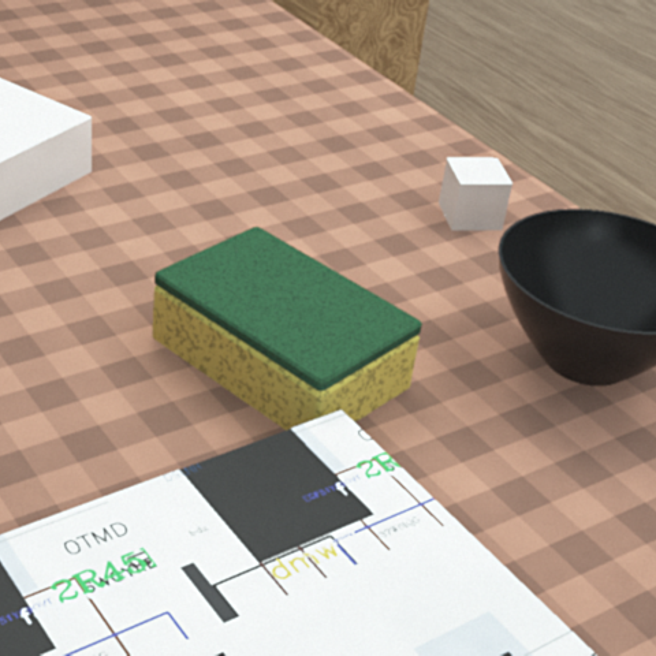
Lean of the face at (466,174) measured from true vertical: 90°
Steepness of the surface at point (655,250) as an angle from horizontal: 68°
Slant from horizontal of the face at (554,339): 62°
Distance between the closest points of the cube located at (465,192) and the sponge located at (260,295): 117 millimeters
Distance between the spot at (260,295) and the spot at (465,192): 160 millimeters
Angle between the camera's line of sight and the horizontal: 35°
